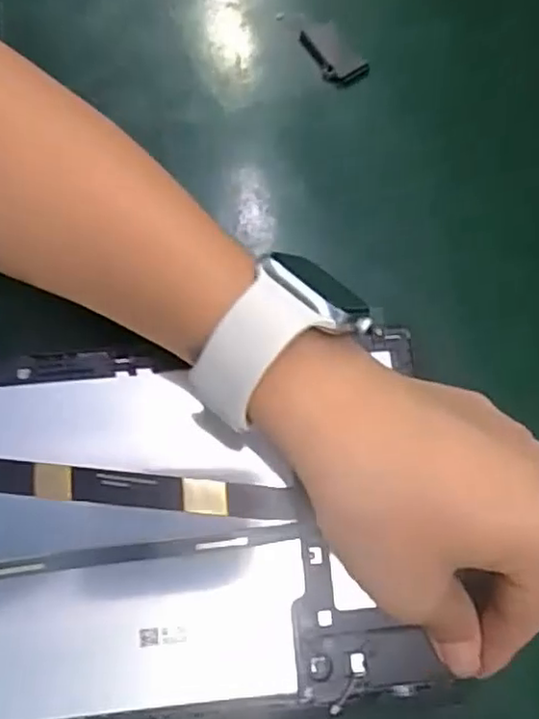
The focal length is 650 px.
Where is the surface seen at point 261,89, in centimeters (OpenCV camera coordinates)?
(-0.4, -15.0, 34.9)

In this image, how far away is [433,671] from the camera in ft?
0.859

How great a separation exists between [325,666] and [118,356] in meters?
0.154

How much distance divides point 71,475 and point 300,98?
229 millimetres

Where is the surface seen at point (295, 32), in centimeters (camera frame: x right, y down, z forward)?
(1.5, -18.7, 35.6)

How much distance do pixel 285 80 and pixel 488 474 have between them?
0.244 meters

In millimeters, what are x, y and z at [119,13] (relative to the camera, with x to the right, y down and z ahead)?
(-82, -190, 345)

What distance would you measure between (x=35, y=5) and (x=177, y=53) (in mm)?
84

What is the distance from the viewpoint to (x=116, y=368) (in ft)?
0.942

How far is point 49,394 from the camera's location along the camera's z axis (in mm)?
287

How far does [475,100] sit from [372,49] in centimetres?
6.5

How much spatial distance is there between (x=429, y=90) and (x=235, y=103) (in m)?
0.110

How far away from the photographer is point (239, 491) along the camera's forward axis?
0.281 meters

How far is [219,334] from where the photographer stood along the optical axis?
0.695 ft

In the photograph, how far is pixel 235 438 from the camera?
0.335 metres

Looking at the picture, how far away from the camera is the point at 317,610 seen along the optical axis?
0.271 m

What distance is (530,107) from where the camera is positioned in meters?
0.355

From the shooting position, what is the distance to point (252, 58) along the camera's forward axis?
352mm
